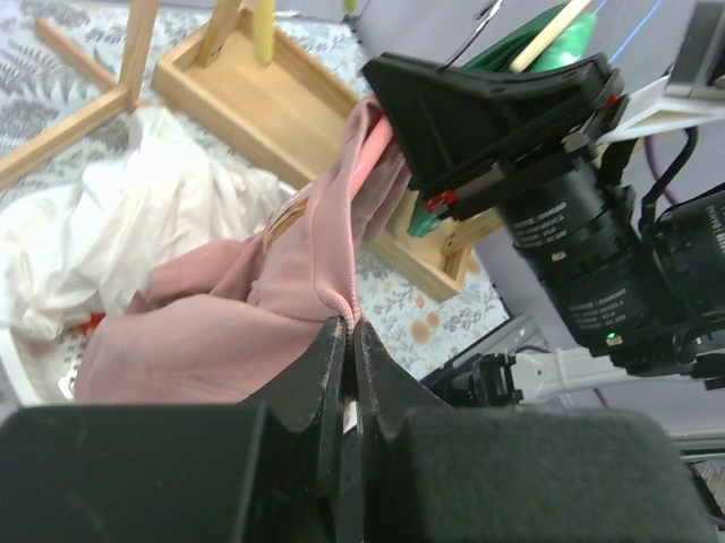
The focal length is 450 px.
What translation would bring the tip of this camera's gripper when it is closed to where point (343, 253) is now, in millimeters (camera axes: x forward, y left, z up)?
(11, 2, 26)

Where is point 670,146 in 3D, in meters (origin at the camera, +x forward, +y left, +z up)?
(0.641, -0.462, 0.189)

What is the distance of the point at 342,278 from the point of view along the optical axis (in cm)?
15.4

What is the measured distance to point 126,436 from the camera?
0.032 m

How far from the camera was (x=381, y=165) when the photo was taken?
0.262m

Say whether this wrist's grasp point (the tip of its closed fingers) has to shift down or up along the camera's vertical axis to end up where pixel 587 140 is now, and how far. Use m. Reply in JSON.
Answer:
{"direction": "up", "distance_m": 0.073}

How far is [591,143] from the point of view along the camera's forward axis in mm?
186

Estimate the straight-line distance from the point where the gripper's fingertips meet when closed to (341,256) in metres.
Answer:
0.027

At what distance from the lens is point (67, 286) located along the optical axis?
414 mm

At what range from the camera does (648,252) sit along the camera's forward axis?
0.733 feet

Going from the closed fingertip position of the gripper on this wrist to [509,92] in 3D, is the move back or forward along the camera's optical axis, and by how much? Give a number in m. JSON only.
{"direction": "forward", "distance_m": 0.057}

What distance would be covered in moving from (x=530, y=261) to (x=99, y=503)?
24.5 centimetres

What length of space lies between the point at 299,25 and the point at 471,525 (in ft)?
3.239

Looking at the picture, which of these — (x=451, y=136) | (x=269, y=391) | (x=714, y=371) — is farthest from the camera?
(x=714, y=371)

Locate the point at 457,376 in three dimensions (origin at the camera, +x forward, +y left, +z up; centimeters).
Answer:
(70.1, -16.3, -15.9)

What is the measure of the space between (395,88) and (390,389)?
203 mm

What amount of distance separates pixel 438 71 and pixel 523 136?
0.061 metres

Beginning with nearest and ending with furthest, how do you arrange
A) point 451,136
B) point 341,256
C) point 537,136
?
point 341,256
point 537,136
point 451,136

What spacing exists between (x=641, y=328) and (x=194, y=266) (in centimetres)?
37.4

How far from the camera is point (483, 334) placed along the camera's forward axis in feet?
2.669

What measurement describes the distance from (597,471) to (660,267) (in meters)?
0.232

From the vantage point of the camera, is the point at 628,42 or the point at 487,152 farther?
the point at 628,42

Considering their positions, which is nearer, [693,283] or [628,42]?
[693,283]

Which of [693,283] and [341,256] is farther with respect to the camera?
[693,283]

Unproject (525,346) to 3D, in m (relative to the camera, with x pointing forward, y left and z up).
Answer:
(0.862, -0.334, -0.139)

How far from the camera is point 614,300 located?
229 millimetres

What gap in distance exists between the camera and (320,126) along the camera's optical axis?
2.555ft
